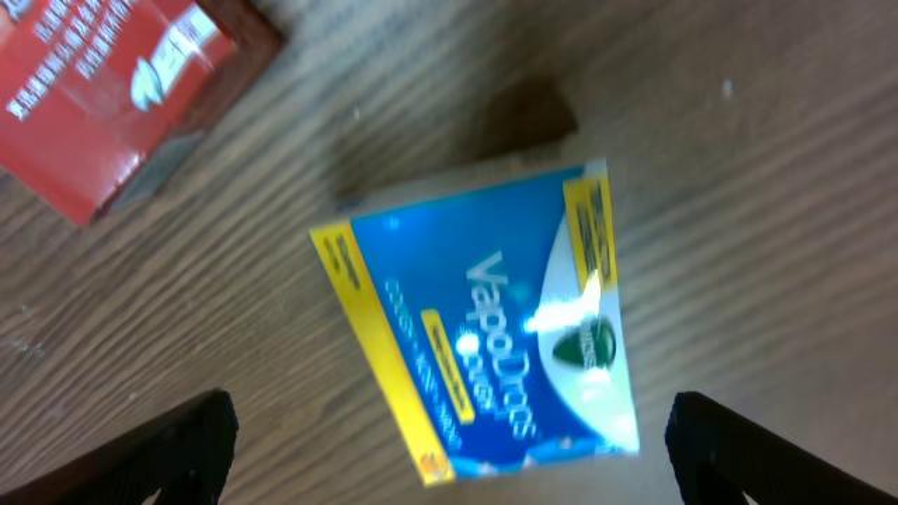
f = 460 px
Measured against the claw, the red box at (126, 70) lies left.
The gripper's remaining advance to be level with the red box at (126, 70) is 0.038 m.
